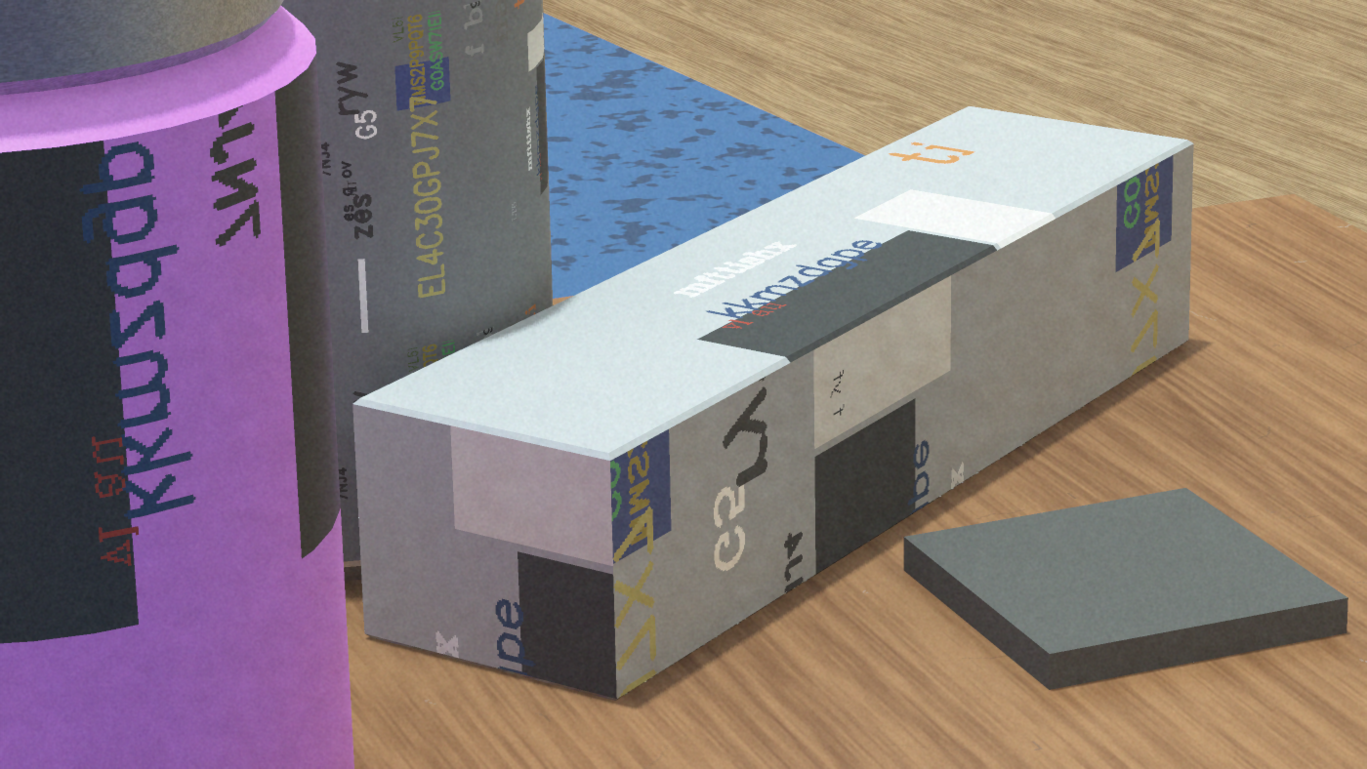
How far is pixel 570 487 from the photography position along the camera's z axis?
577 mm

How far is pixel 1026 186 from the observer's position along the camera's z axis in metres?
0.692

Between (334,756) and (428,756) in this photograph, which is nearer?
(334,756)

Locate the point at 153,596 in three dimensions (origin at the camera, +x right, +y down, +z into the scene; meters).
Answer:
(-0.061, 0.025, 0.455)

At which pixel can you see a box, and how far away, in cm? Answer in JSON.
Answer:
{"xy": [765, 396], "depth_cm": 60.5}

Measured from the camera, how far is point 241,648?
46.5 cm

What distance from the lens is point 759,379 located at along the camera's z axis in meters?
0.603

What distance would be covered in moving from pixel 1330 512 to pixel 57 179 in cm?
28.2

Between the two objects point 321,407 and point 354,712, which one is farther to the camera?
point 354,712

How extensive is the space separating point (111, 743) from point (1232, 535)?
0.229m

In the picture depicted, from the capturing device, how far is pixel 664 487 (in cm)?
58.5

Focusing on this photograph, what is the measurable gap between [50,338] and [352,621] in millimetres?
182

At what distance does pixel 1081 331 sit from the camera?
27.28 inches

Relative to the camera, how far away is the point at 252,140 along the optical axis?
0.450 m

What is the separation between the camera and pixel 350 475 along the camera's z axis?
62.1 centimetres

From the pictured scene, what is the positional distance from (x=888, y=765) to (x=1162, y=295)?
180mm

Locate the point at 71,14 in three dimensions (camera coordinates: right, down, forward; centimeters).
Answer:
(-6.7, -4.1, 43.3)

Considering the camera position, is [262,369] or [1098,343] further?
[1098,343]
